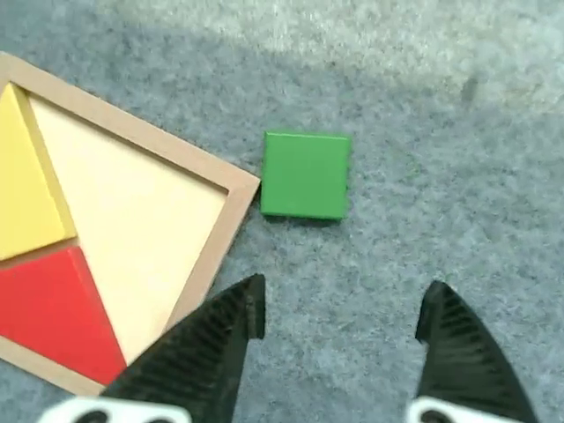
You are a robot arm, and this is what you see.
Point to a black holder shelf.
can't see any black holder shelf
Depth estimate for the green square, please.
about 16.1 centimetres
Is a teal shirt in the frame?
no
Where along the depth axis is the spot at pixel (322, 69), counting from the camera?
about 17.0 centimetres
